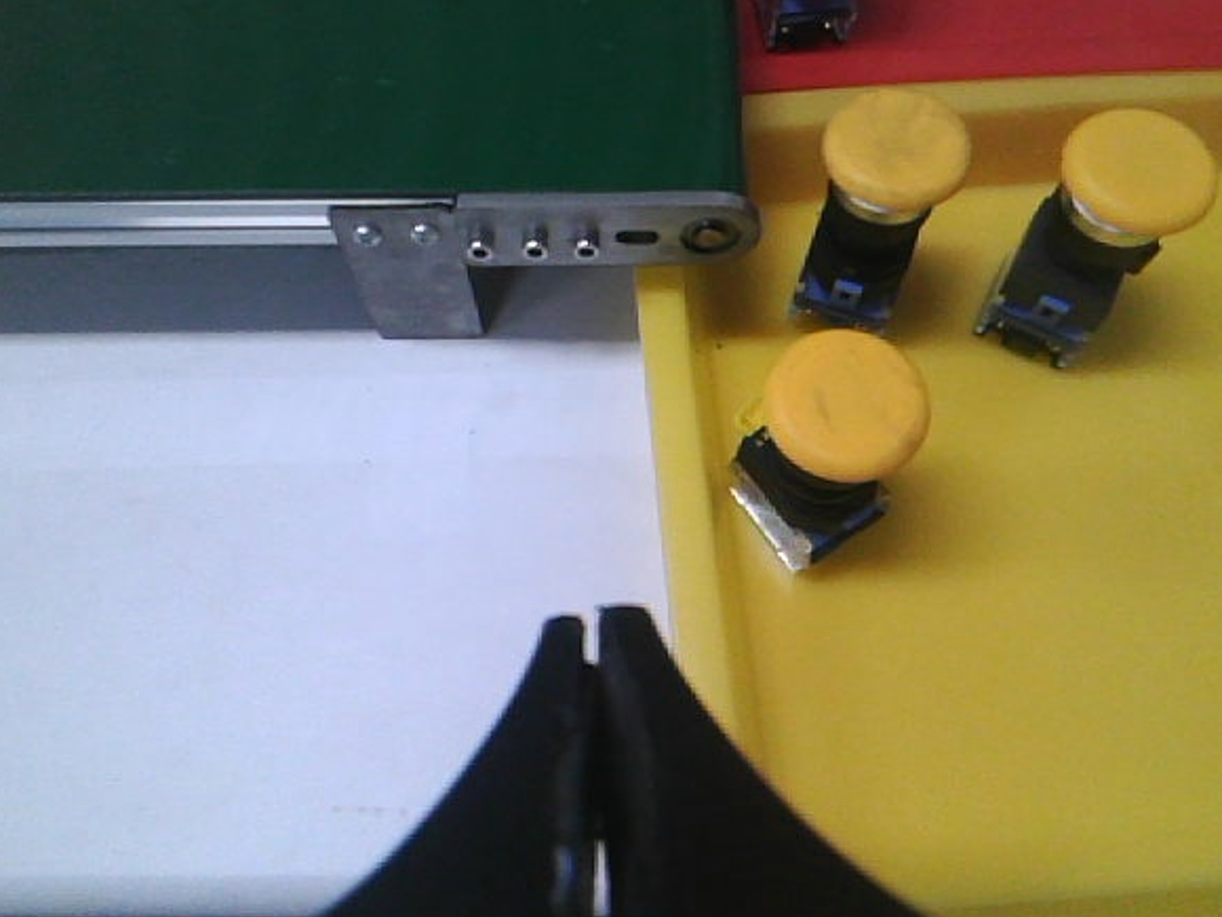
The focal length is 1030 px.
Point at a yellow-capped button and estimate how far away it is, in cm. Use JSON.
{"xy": [843, 397], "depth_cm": 23.7}
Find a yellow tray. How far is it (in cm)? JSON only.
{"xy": [1008, 696], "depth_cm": 28.1}
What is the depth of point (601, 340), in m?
0.334
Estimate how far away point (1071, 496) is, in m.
0.305
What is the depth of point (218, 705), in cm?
28.7
